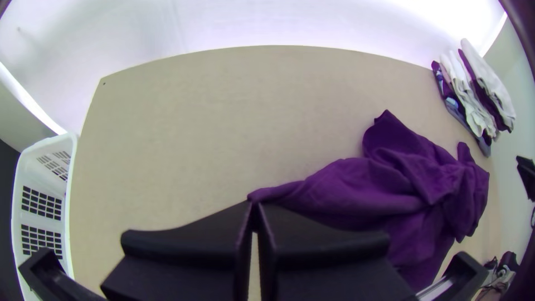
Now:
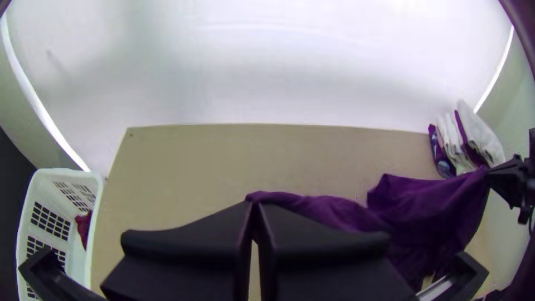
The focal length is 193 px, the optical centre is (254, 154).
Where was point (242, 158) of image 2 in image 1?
[222, 81]
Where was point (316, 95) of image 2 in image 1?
[304, 16]
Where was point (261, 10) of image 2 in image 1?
out of view
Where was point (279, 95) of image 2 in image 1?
[262, 17]
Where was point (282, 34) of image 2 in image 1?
out of view
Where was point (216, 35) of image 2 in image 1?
out of view
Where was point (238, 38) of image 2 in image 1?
out of view
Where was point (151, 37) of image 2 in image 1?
out of view
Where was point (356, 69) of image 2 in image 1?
out of view
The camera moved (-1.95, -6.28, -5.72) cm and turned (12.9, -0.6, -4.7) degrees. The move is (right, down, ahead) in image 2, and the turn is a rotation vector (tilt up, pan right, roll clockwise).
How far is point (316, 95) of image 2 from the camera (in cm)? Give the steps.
Same point in image 1: (304, 16)
Lens distortion: too large to triangulate
Depth ≈ 43.7 cm
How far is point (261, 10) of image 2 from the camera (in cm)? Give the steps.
Same point in image 1: out of view, so can't triangulate
Depth ≈ 27.6 cm
